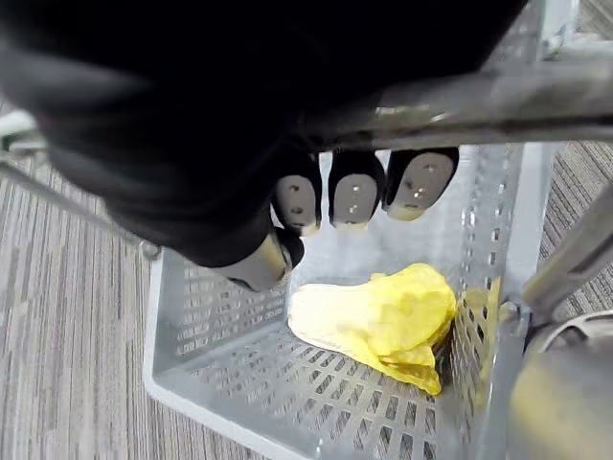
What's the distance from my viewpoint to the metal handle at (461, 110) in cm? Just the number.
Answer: 5.4
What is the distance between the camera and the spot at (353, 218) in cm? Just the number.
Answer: 10.3
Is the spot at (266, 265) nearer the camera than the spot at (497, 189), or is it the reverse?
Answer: spot at (266, 265)
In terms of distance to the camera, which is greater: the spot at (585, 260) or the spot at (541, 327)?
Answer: spot at (541, 327)
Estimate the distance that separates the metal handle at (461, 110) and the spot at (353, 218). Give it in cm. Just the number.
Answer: 5.3
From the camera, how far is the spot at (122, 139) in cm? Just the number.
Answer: 4.8
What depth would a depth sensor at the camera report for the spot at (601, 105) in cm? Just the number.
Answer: 4.5
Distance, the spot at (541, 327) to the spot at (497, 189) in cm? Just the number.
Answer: 9.0
